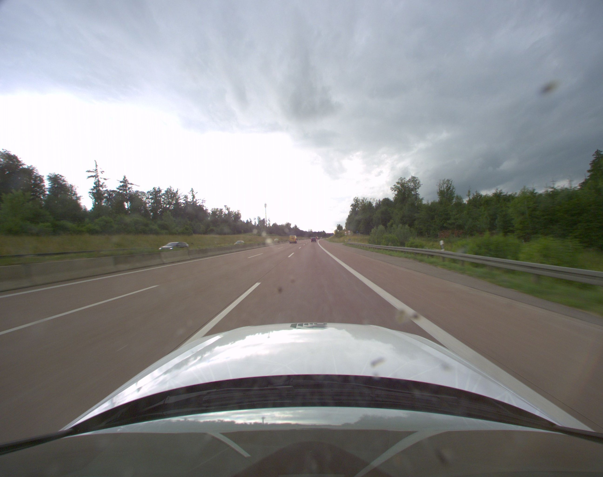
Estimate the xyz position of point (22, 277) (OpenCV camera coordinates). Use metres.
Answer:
(-9.95, 1.39, 7.92)

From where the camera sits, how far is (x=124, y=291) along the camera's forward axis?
6.99 m

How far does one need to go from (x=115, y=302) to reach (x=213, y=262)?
1025 cm

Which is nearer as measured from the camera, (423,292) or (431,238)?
(423,292)

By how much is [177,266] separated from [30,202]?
3988 centimetres

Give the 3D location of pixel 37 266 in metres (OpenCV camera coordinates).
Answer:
(-10.00, 1.07, 8.41)

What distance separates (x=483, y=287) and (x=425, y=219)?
54.4m

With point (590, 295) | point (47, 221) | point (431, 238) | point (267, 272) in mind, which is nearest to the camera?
point (590, 295)

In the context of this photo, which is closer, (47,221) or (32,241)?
(32,241)

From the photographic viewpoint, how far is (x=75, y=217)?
61428mm

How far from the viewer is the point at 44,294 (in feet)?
22.1

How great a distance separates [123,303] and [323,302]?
502cm

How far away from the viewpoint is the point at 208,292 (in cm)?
662

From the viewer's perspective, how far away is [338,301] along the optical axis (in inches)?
216

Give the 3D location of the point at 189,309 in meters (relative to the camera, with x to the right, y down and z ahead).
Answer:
(-2.61, 1.59, 5.07)

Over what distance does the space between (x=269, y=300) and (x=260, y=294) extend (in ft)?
2.02

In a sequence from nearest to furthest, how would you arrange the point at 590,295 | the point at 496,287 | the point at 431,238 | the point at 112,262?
the point at 590,295 < the point at 496,287 < the point at 112,262 < the point at 431,238

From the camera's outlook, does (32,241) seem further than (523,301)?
Yes

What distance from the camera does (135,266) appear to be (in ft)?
42.4

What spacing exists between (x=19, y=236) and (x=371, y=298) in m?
46.1

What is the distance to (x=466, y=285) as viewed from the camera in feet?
23.4

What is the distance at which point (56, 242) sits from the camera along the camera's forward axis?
30895mm

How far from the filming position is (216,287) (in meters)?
7.47
